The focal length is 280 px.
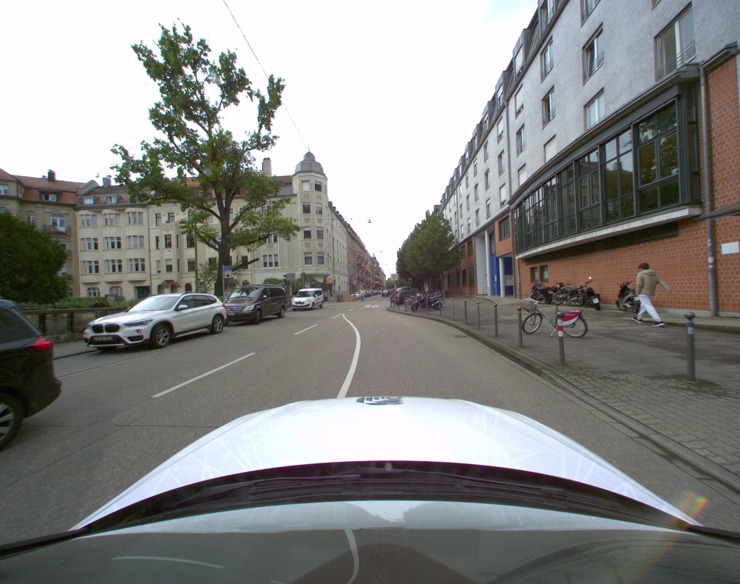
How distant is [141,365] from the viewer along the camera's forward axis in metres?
6.47

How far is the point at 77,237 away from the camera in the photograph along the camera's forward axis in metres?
44.6

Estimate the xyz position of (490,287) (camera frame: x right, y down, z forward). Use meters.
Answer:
(13.67, -0.57, 31.56)

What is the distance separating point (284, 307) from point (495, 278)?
2082 cm

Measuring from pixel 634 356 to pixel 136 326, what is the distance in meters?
11.5

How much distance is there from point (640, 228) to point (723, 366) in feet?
28.2

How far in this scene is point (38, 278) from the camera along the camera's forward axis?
13.8 metres

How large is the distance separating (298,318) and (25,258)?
41.5 ft

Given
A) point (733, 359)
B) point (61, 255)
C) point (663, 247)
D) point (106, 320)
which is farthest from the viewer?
point (61, 255)

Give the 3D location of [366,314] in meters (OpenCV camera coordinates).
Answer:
(-0.17, 1.46, 19.05)

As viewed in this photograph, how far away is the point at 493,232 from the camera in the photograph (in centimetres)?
2953

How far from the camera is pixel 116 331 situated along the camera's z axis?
7.66 metres

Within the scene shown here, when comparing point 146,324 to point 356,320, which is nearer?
point 146,324

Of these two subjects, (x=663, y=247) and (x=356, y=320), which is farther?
(x=356, y=320)

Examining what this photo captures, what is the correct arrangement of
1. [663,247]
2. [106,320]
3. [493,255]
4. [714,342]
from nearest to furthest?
[714,342], [106,320], [663,247], [493,255]

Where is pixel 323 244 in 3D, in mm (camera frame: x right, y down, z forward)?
(-6683, -6860, 41339)

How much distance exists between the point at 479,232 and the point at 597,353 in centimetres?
2733

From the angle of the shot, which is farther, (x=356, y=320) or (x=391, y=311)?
(x=391, y=311)

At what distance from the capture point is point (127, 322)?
7.70m

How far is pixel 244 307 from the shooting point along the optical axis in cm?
1331

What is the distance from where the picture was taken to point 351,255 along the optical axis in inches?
2788

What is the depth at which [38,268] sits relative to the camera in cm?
1361

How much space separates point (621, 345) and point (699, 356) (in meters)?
1.17
